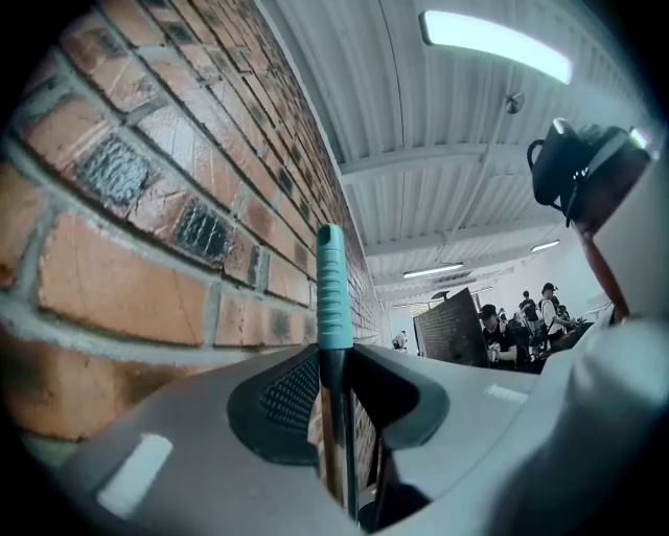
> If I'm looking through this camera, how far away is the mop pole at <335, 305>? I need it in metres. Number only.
0.099
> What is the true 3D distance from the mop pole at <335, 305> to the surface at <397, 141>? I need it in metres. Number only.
1.606
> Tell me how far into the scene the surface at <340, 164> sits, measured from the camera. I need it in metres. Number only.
1.316
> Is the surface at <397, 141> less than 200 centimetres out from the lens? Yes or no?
yes
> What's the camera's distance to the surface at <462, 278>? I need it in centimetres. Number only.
453.7
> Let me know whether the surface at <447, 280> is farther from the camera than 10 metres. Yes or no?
no
